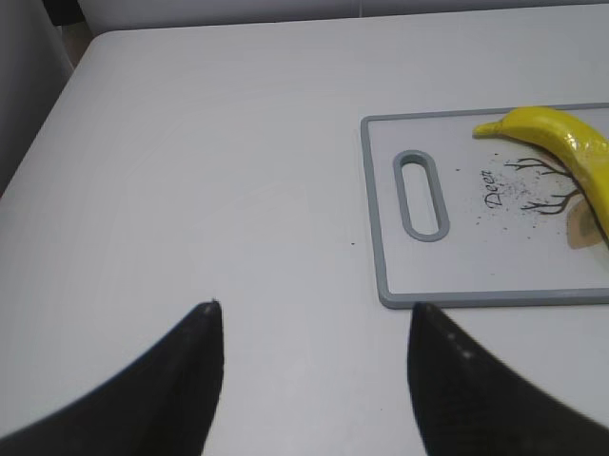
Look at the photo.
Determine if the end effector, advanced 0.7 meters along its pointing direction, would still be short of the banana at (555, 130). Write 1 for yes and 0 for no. 0
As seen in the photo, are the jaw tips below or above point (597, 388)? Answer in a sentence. The jaw tips appear above point (597, 388) in the photo.
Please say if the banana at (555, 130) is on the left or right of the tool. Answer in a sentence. Horizontally, the banana at (555, 130) is offset from the gripper to the right.
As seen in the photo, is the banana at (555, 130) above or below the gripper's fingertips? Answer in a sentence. The banana at (555, 130) appears above the gripper's fingertips in the photo.
